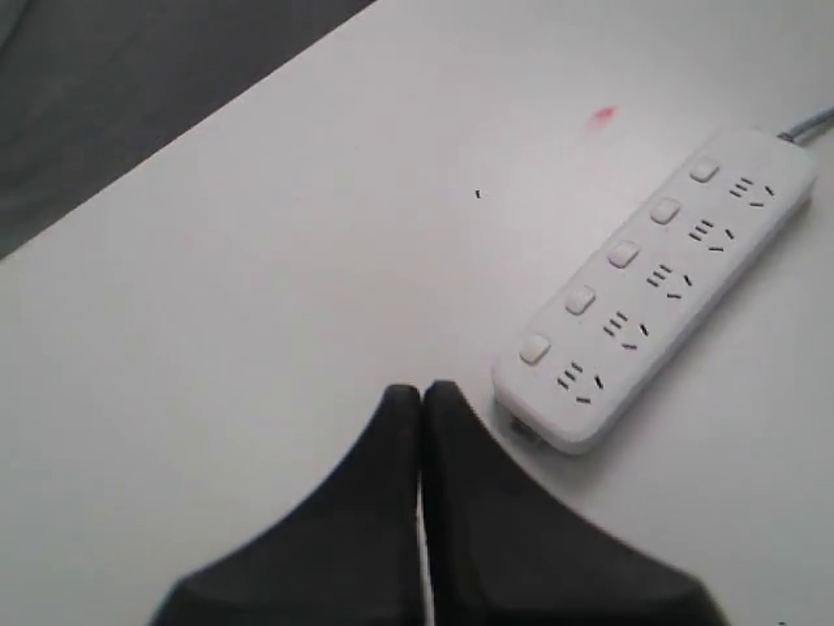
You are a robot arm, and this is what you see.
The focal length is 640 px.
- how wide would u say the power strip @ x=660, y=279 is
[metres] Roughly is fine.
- 0.07 metres.
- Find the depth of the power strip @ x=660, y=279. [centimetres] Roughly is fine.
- 39 centimetres.
